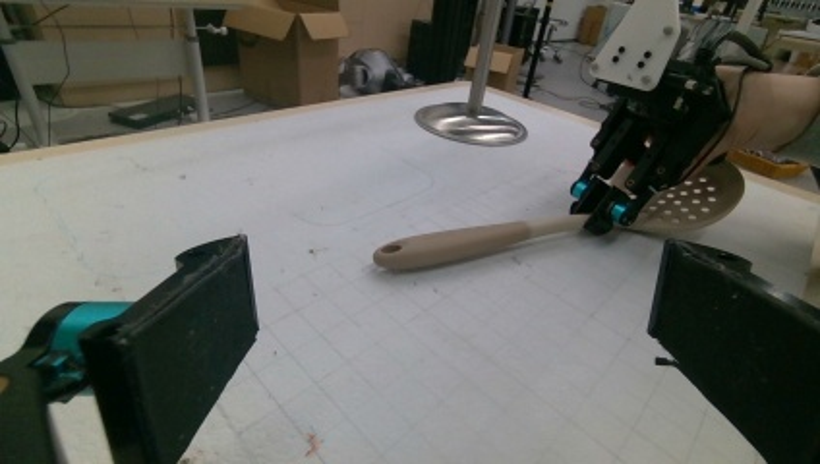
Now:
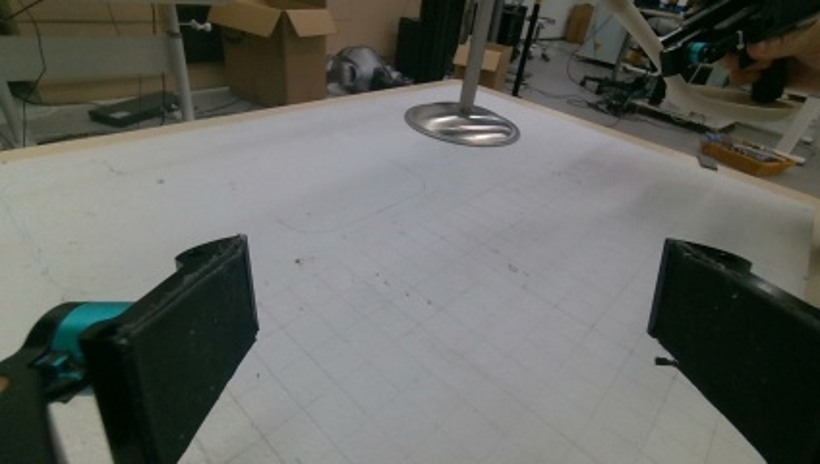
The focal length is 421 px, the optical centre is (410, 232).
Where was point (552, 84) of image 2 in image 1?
[564, 86]
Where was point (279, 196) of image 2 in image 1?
[294, 191]
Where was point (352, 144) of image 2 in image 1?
[364, 142]
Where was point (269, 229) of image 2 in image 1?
[285, 221]
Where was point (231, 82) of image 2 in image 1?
[245, 84]
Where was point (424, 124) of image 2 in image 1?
[434, 124]
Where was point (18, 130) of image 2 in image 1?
[42, 131]
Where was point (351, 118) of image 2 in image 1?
[362, 118]
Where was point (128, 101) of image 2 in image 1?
[146, 103]
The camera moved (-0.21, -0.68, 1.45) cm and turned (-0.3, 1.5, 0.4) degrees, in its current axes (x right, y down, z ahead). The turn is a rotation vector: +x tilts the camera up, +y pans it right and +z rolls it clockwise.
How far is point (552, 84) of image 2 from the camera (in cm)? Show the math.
In image 1: (564, 86)
Lens distortion: small
With the camera's turn undone = (564, 86) rotated by (0.3, -1.5, -0.4) degrees = (551, 84)
Shift in x = 551 - 552 = -1 px, too small to triangulate
Depth ≈ 355.4 cm
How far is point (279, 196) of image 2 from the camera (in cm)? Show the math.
In image 1: (294, 191)
Lens distortion: small
With the camera's turn undone = (294, 191) rotated by (0.3, -1.5, -0.4) degrees = (282, 189)
Shift in y = 189 - 196 = -7 px, too small to triangulate
Depth ≈ 34.2 cm
